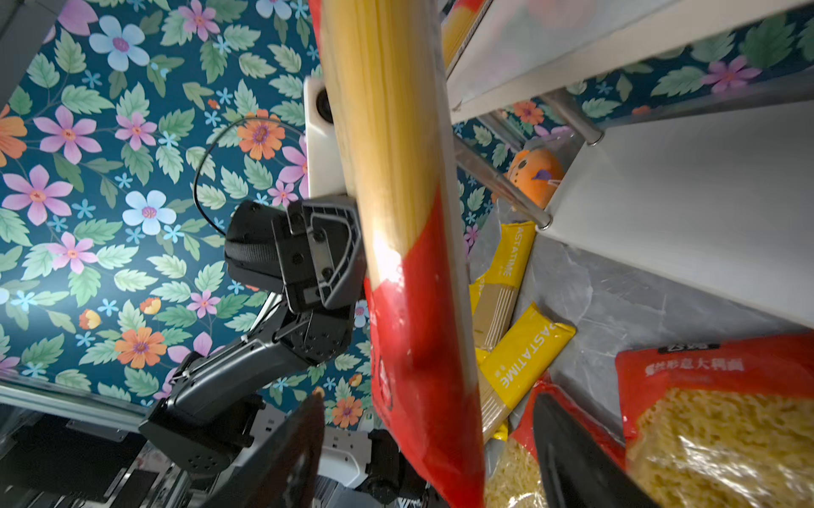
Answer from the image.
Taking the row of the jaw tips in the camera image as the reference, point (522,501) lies below it.
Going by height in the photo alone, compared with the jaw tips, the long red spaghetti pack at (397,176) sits higher.
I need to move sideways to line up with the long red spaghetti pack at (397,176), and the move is 0.7 cm to the left.
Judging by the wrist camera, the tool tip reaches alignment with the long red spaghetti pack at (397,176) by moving up.
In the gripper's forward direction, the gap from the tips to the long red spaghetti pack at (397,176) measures 2.0 cm.
